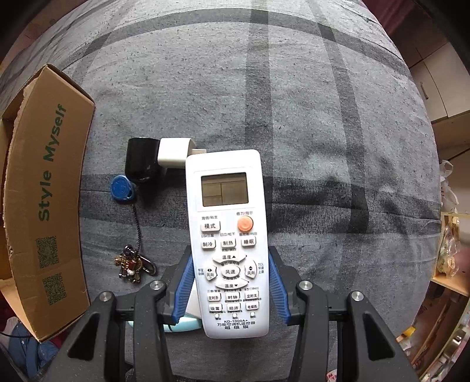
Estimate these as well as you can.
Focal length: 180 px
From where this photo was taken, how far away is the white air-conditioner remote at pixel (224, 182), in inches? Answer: 4.1 in.
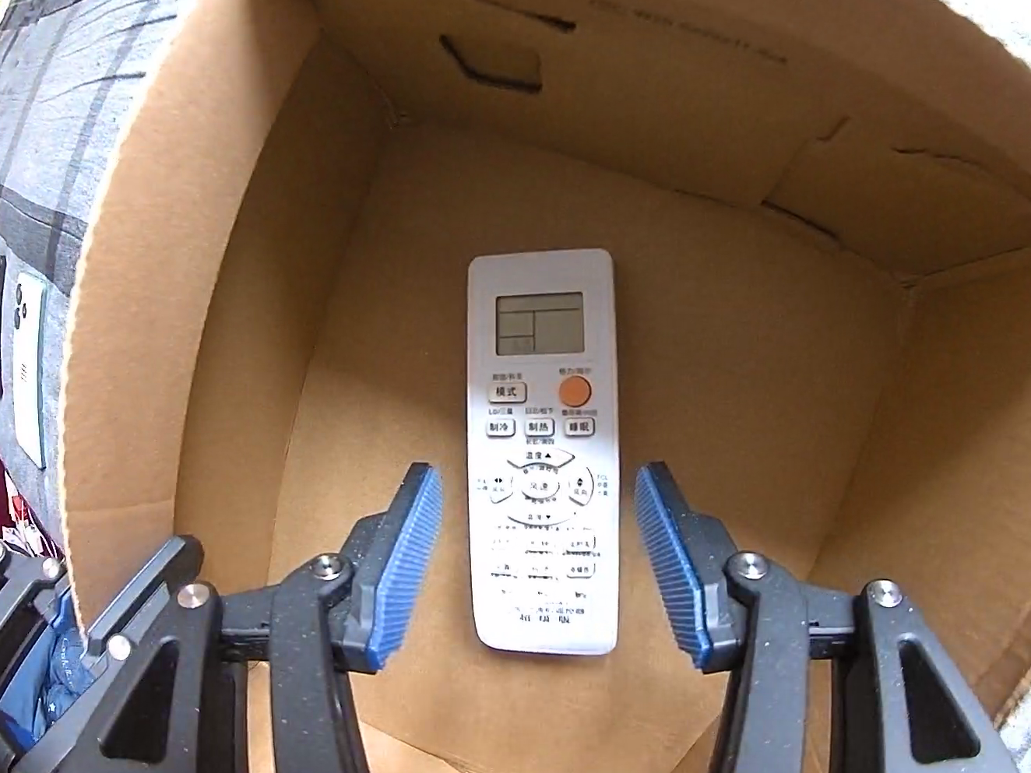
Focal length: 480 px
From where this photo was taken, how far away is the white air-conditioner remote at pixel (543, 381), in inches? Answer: 5.8 in.
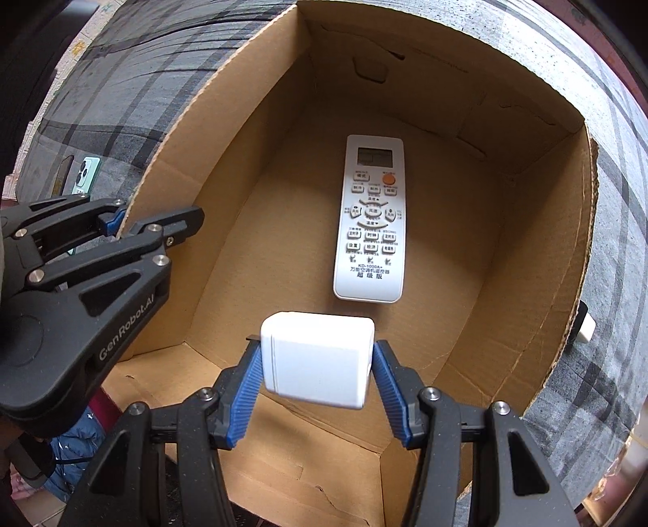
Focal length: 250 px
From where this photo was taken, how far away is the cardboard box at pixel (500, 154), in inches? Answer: 6.0 in.
